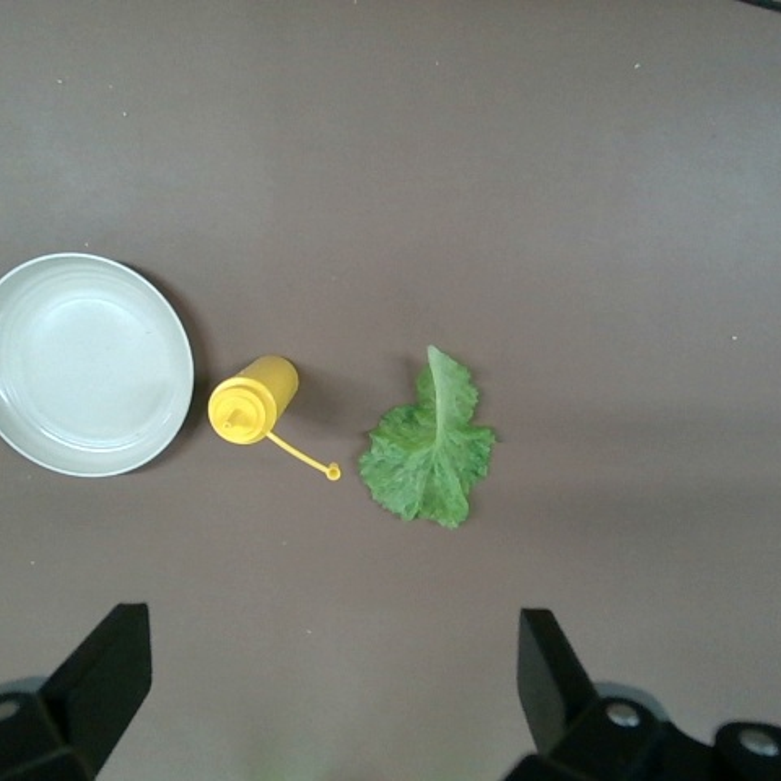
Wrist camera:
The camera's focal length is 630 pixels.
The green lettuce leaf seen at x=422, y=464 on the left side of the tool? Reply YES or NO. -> NO.
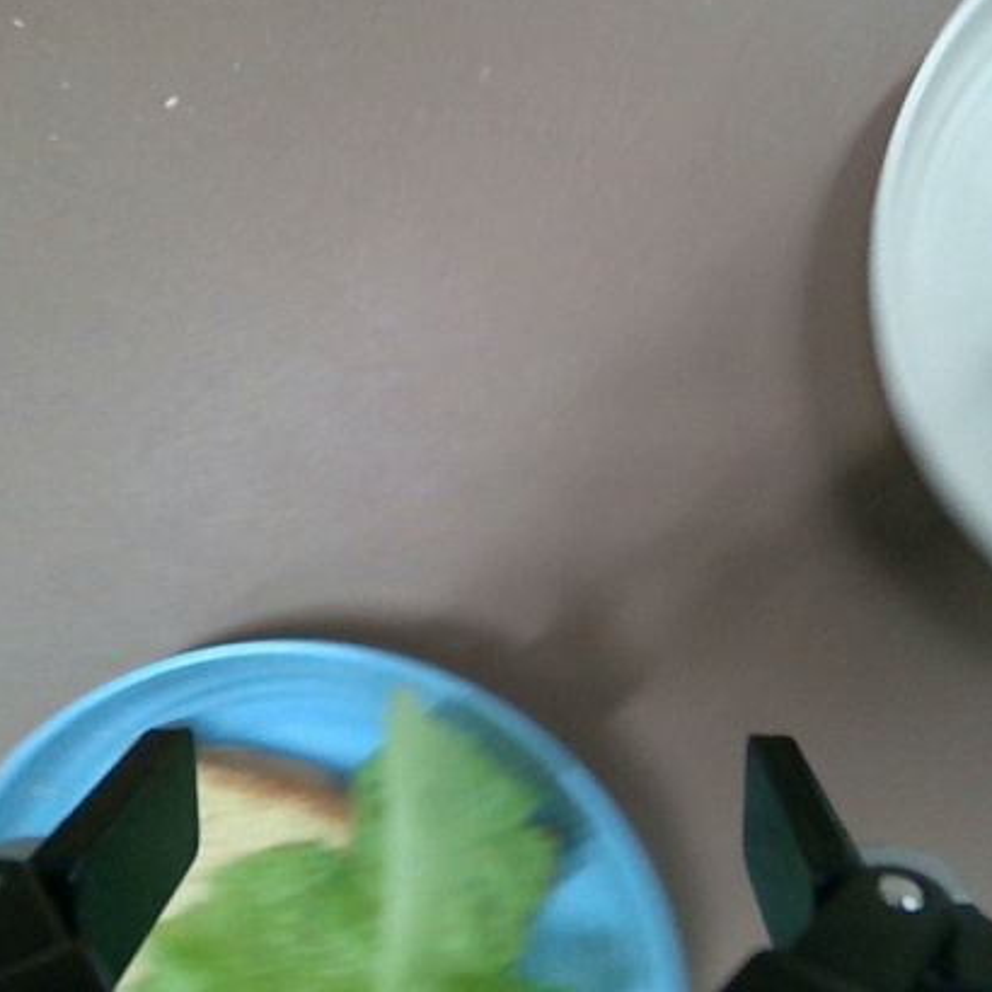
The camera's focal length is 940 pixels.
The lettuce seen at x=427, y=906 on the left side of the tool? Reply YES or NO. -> YES.
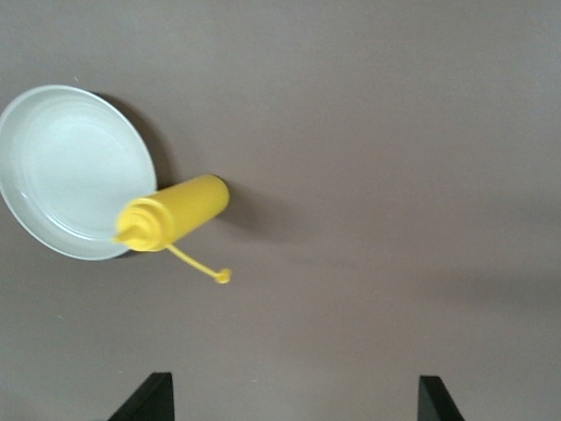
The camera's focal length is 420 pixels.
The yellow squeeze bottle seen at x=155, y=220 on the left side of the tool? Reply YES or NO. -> YES.
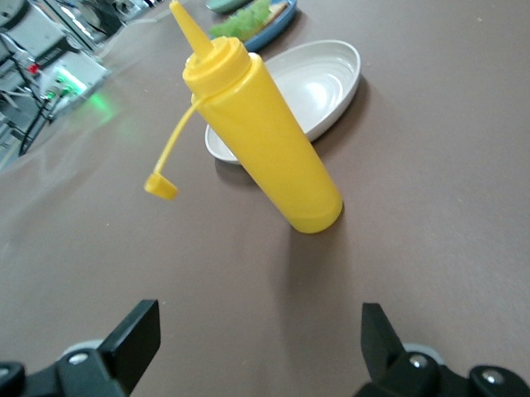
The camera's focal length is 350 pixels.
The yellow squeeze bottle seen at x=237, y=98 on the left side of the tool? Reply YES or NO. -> YES.
